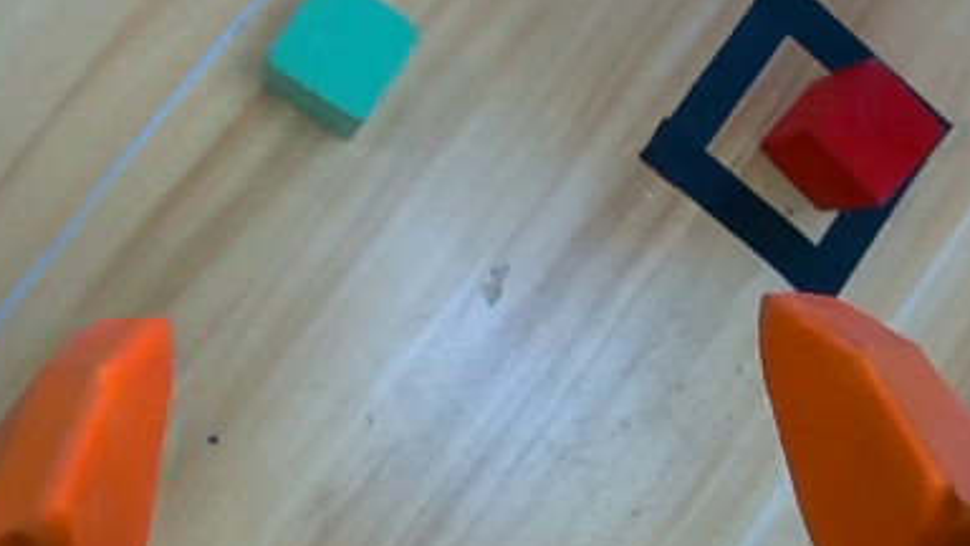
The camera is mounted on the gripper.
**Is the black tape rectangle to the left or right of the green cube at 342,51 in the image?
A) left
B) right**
B

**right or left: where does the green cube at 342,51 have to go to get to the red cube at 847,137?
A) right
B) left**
A

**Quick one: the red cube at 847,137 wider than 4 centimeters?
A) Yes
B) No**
A

